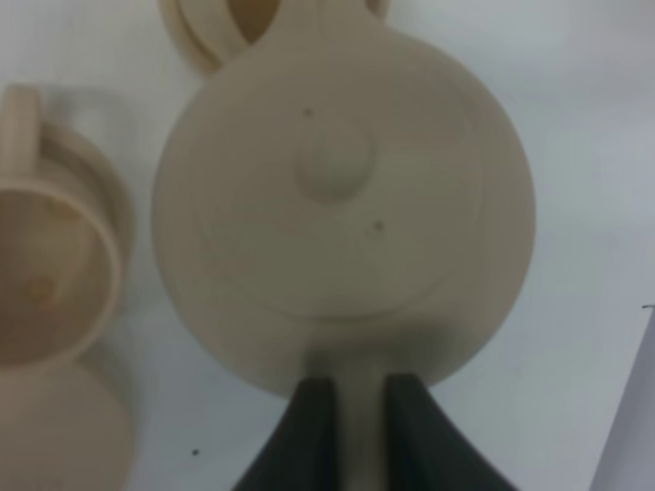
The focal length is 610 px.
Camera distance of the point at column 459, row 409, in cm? about 32 cm
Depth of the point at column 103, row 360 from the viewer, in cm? about 22 cm
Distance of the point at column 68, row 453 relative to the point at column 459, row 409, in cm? about 19 cm
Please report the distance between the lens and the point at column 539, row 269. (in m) about 0.31 m
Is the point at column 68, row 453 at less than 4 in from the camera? no
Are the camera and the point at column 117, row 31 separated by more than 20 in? no
